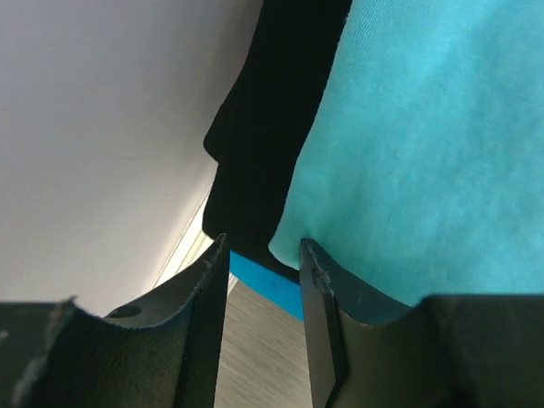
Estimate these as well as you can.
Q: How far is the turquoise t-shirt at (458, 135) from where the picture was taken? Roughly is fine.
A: Somewhere near 11 centimetres.
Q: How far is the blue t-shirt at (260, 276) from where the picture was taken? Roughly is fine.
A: Somewhere near 22 centimetres.
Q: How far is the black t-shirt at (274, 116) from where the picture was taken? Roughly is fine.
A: Somewhere near 16 centimetres.
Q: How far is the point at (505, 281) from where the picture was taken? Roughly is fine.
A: Somewhere near 11 centimetres.
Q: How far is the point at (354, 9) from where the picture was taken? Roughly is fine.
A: Somewhere near 10 centimetres.
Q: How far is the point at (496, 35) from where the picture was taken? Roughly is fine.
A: Somewhere near 10 centimetres.
